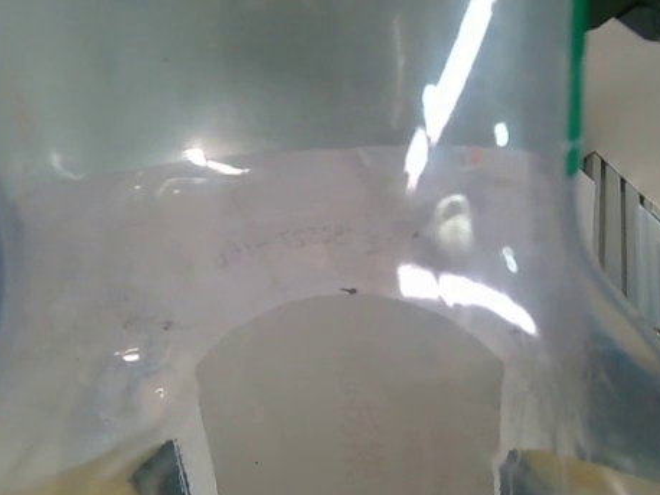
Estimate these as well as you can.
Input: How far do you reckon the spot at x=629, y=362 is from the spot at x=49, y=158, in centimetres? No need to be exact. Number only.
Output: 38
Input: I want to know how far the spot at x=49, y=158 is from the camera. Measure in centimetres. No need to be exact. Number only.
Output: 25
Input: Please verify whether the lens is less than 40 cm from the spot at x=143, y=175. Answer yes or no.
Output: yes
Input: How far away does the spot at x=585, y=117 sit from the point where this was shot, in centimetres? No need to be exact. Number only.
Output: 55
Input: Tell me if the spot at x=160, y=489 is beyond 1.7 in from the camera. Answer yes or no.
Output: yes
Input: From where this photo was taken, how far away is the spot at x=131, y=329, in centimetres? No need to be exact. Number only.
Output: 23
